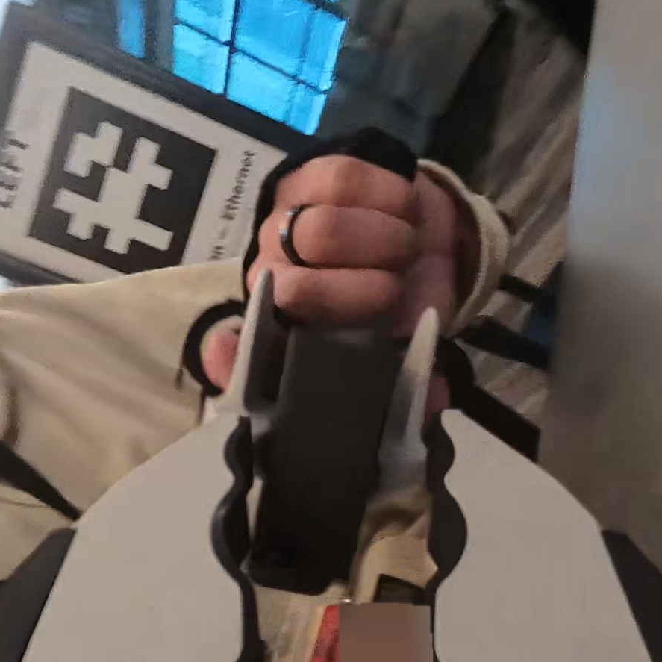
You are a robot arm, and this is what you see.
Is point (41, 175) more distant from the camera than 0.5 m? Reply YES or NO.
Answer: YES
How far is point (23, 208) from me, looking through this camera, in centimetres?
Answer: Approximately 65.5 cm
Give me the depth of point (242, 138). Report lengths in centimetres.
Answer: Approximately 67.5 cm
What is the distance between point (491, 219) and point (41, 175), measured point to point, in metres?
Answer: Approximately 0.515 m
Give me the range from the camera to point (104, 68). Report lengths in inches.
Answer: Approximately 26.2 in
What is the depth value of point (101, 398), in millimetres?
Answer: Approximately 416 mm
